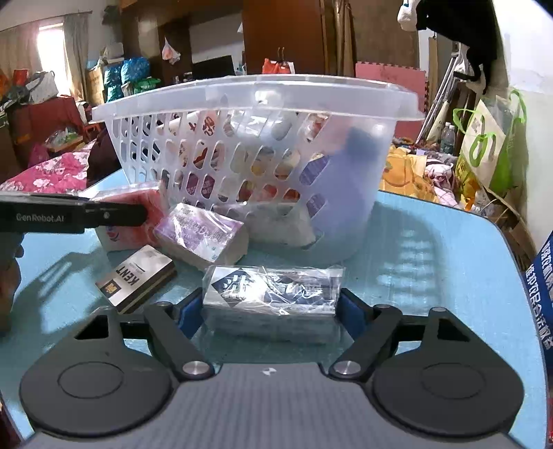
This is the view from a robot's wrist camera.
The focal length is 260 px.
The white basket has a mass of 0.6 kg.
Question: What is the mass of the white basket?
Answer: 0.6 kg

Question: Is the dark-printed wrapped pack at (273, 288) further away from the camera than point (146, 290)? True or false?
Answer: False.

Question: From the camera's point of view, is the purple tissue pack at (200, 234) more than 430mm away? True or false?
Answer: False.

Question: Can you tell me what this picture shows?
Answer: A black gripper has its jaws around a shiny wrapped pack on a blue table, with a white plastic basket and other small packs nearby in a cluttered room.

Question: What's the 3D distance the dark-printed wrapped pack at (273, 288) to the purple tissue pack at (200, 234)?
Answer: Between the dark-printed wrapped pack at (273, 288) and the purple tissue pack at (200, 234), the distance is 86mm.

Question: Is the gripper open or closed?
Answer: Open, around an object

Question: is the point at (138, 278) closer than 98mm to the camera
True or false?
Answer: False.

